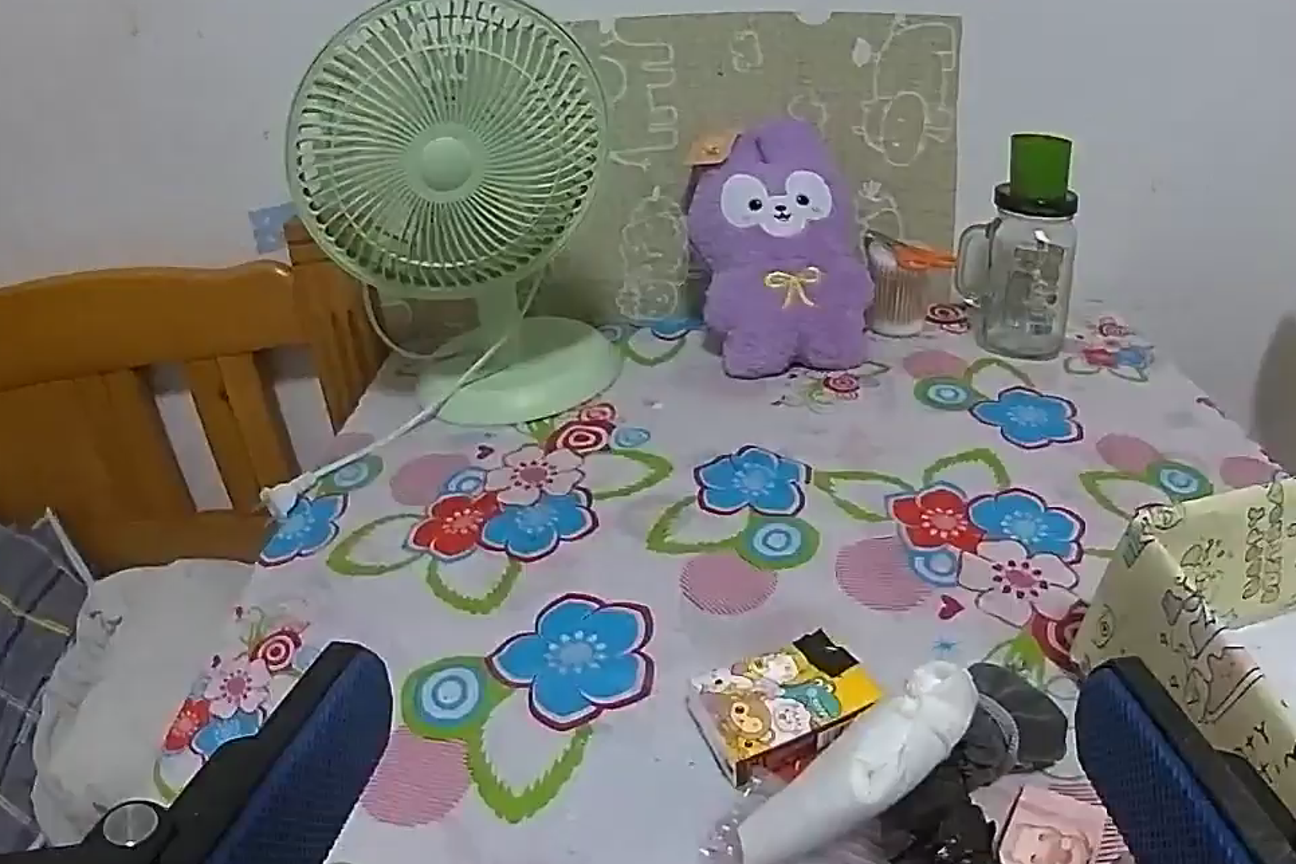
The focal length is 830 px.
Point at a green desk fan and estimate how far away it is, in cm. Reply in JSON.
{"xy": [448, 128], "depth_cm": 46.7}
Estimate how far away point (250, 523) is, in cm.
81.0
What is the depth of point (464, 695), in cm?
37.2
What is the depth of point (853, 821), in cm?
23.7
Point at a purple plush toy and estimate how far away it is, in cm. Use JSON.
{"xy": [769, 212], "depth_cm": 65.1}
